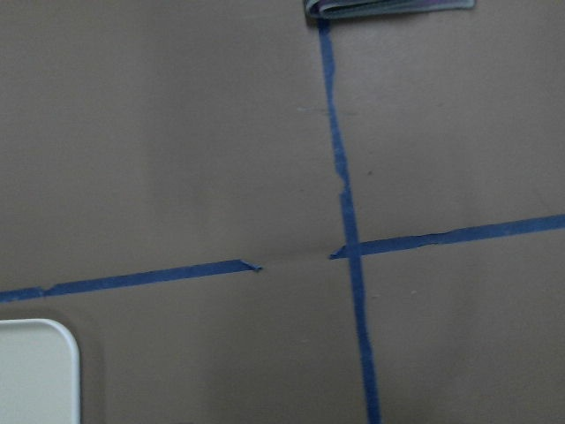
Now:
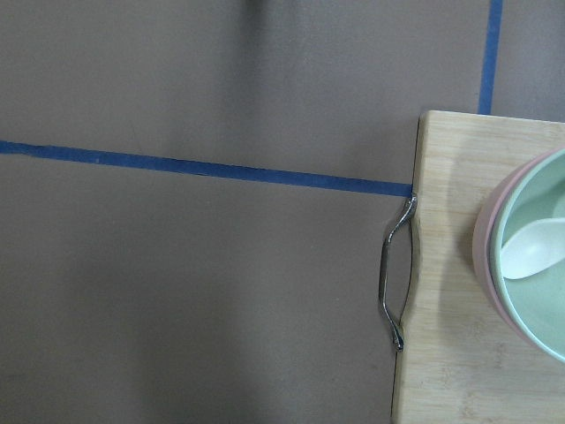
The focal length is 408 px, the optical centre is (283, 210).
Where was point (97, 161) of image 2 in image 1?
[514, 232]
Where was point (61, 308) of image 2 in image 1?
[519, 392]
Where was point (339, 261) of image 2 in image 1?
out of view
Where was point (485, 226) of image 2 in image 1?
out of view
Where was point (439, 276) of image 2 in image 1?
out of view
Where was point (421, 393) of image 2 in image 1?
out of view
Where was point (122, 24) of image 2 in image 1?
[498, 96]
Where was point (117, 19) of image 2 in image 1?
[493, 93]
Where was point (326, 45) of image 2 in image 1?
out of view
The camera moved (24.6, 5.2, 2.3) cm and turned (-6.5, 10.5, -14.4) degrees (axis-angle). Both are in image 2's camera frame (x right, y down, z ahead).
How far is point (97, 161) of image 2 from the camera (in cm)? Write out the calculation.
In image 1: (514, 232)
Lens distortion: small
Without the rotation = (514, 232) rotated by (6.5, -10.5, 14.4) degrees = (417, 229)
Disparity in x = 417 - 97 = 320 px
Pixels from centre = 417 - 283 = 134 px
Depth = (focal length × move right - pixels from centre × move ahead) / disparity = (408 × 24.6 - 134 × 2.3) / 320 = (10036.8 - 308.2) / 320 = 9728.6 / 320 = 30.4 cm
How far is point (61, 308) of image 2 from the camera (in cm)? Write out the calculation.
In image 1: (519, 392)
Lens distortion: small
Without the rotation = (519, 392) rotated by (6.5, -10.5, 14.4) degrees = (381, 366)
Disparity in x = 381 - 61 = 320 px
Pixels from centre = 381 - 283 = 98 px
Depth = (focal length × move right - pixels from centre × move ahead) / disparity = (408 × 24.6 - 98 × 2.3) / 320 = (10036.8 - 225.4) / 320 = 9811.4 / 320 = 30.7 cm
